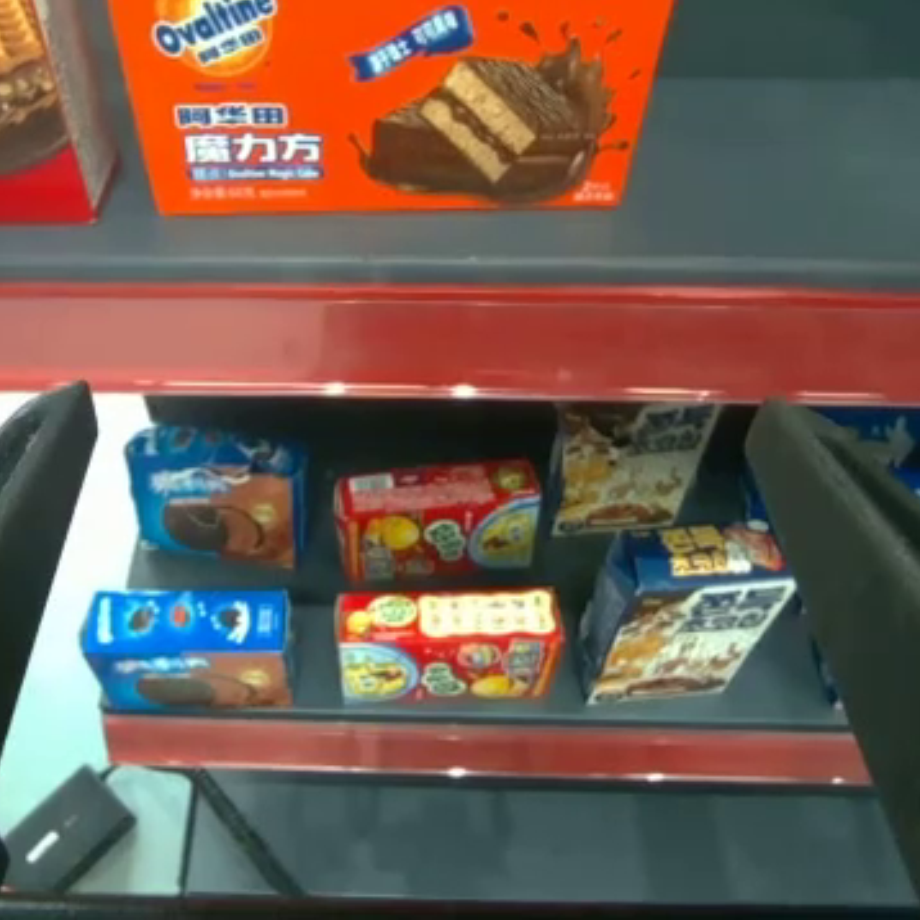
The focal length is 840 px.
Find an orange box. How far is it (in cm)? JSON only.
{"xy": [397, 101], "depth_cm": 25.1}
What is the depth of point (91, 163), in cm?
27.1
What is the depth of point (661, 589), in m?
0.474
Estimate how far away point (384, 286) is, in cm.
26.7
